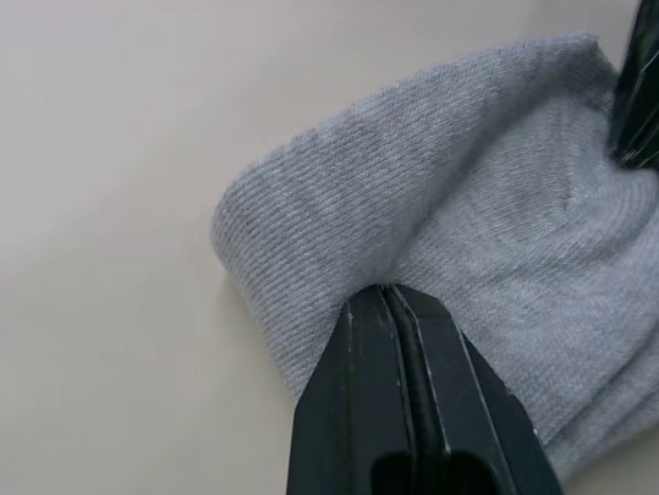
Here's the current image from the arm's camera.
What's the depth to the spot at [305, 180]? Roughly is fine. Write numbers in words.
Nine centimetres
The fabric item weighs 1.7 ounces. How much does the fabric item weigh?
It weighs 1.7 ounces.
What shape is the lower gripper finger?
Tapered, narrowing toward the tip
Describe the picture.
Black gripper fingers are at a folded grey knitted item, possibly a sock, on a plain pale surface.
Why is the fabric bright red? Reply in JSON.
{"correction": "The fabric is grey, not bright red."}
